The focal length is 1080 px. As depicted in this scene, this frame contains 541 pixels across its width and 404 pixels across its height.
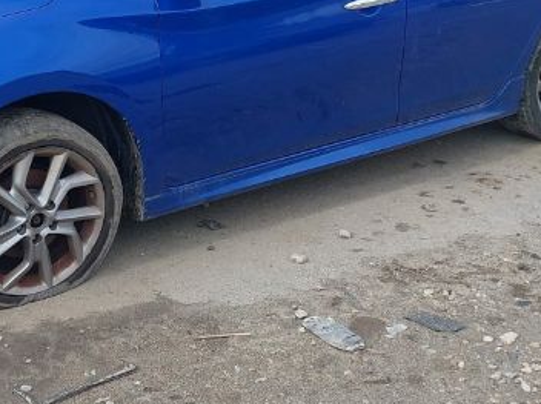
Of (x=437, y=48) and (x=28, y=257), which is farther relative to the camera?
(x=437, y=48)

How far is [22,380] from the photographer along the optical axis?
3.32m

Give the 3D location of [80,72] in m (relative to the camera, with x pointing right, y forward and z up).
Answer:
(-0.64, 3.58, 0.43)

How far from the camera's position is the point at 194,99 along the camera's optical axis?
392cm

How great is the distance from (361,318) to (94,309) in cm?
92

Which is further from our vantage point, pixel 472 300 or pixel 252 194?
pixel 252 194

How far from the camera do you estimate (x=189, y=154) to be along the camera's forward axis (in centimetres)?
402

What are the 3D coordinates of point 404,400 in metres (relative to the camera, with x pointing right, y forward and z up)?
(0.39, 3.35, -0.58)

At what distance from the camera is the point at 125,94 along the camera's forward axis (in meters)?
3.73

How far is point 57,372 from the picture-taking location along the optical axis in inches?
133

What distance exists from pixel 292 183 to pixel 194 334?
59.2 inches

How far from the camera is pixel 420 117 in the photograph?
4.91 meters

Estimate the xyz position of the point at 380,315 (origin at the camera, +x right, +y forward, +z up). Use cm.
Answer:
(37, 384, -39)

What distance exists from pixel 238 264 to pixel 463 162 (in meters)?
1.72

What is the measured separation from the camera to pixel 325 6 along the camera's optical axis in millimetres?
4247

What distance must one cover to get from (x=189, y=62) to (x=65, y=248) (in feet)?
2.63

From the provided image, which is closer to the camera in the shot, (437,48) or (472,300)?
(472,300)

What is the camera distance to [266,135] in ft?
13.9

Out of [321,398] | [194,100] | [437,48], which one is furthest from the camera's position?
[437,48]

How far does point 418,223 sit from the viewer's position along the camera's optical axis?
184 inches

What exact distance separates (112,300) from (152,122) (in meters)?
0.64

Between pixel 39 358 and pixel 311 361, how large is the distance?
859 mm

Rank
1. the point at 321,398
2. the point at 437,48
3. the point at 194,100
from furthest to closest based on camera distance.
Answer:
1. the point at 437,48
2. the point at 194,100
3. the point at 321,398
